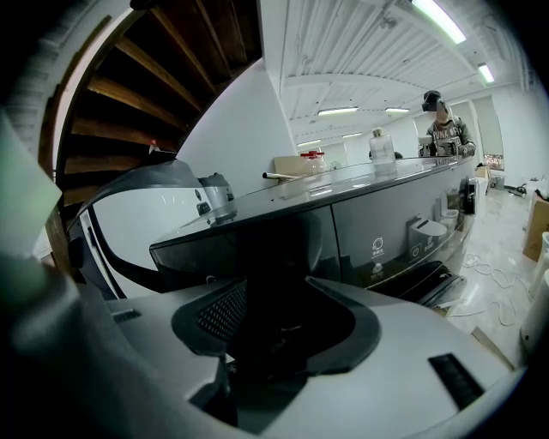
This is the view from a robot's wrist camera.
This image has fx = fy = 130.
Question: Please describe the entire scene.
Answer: The view is a strongly distorted, wide-angle image of a white-walled room with ceiling lights, in which grey and black equipment fills the foreground. Behind it stands a long, glossy dark counter with a clear container on top, and a person wearing a cap is near its far end. The underside of a wooden staircase appears at the upper left, while cables and assorted items lie on the pale floor at the right.

Question: Say the depth of the surface at 371,205. Roughly is fine.
Answer: 87 mm from the camera.

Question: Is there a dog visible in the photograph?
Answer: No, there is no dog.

Question: camera to the point @ 258,236 distance pls
Roughly is fine.
Answer: It's 96 mm away.

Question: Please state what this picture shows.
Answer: The picture shows a wide-angle view of a bright indoor space with a long glossy dark counter, a wooden staircase overhead and a person wearing a cap in the background.

Question: What's the additional depth of the surface at 204,160 compared with the surface at 365,263? Roughly is fine.
Answer: Depth difference is 1257 mm.

Question: Compute the norm of the vector from the point @ 258,236 to the surface at 371,205. Roughly is fine.
Answer: That's roughly 91 mm.

